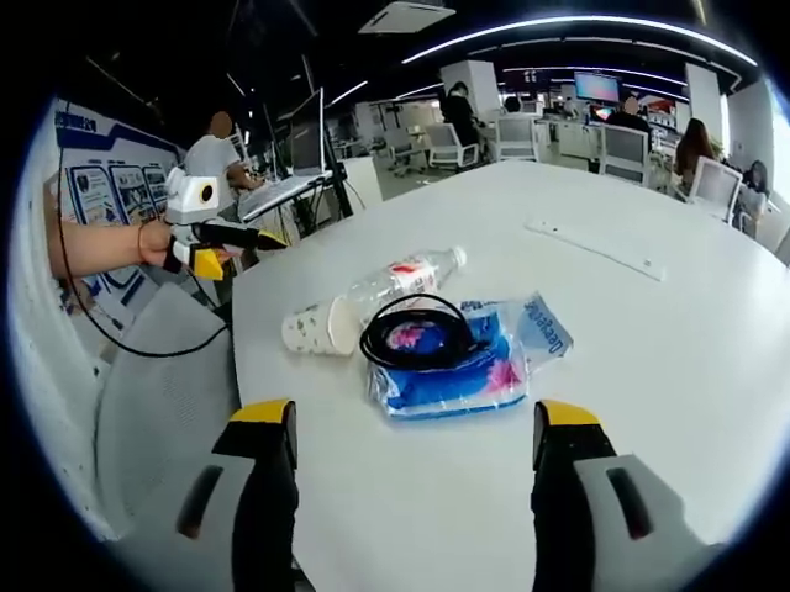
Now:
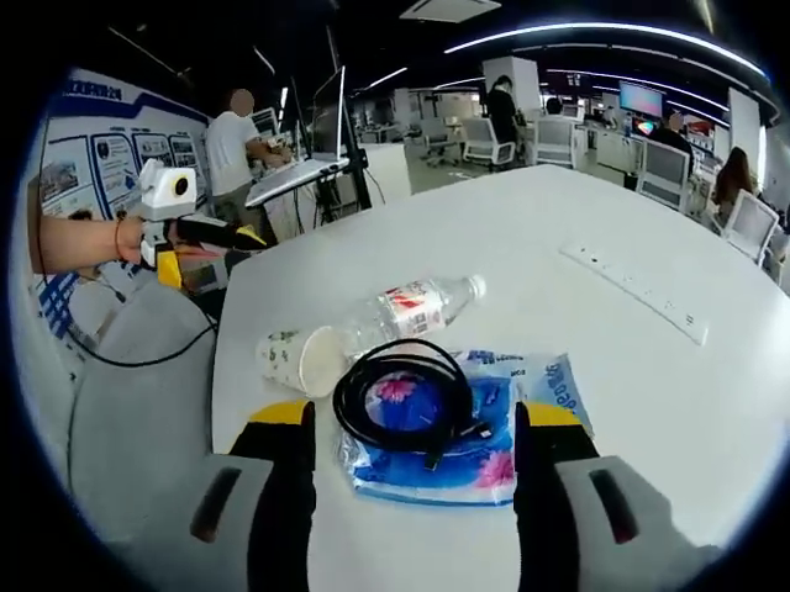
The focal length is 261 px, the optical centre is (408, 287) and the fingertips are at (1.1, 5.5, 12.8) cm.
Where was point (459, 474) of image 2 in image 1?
[472, 383]
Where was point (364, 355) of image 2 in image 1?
[379, 311]
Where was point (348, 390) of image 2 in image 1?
[372, 335]
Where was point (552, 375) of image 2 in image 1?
[530, 310]
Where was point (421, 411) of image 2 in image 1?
[433, 345]
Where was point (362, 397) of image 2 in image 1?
[384, 340]
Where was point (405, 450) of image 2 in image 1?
[426, 370]
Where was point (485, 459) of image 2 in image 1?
[491, 366]
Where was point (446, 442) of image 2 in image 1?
[457, 358]
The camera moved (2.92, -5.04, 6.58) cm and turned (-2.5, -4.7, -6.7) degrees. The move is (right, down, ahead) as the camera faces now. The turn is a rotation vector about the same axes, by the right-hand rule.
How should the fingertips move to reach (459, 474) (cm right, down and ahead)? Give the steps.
In image 1: (472, 383)
Lens distortion: too large to triangulate
Depth ≈ 14.6 cm
Right of the camera ≈ 3.6 cm
Down from the camera ≈ 13.2 cm
Offset = (right, down, depth) − fingertips = (3.6, 13.2, 14.6) − (1.1, 5.5, 12.8) = (2.5, 7.7, 1.8) cm
Between the fingers? no
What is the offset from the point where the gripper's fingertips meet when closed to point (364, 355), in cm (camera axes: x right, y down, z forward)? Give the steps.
In image 1: (379, 311)
Lens distortion: small
Without the rotation = (379, 311) rotated by (2.5, 4.7, 6.7) degrees = (399, 297)
Disparity in y = 297 − 355 = -58 px
Pixels from centre = 297 − 287 = 10 px
Depth = (focal length × move down − pixels from centre × move ahead) / disparity = (261 × (-5.04) − 10 × 6.58) / (-58) = (-1315.44 − 65.8) / (-58) = -1381.24 / (-58) = 23.8 cm
Right of the camera ≈ -4.2 cm
Down from the camera ≈ 6.4 cm
Offset = (right, down, depth) − fingertips = (-4.2, 6.4, 23.8) − (1.1, 5.5, 12.8) = (-5.3, 0.9, 11.0) cm
Between the fingers? no
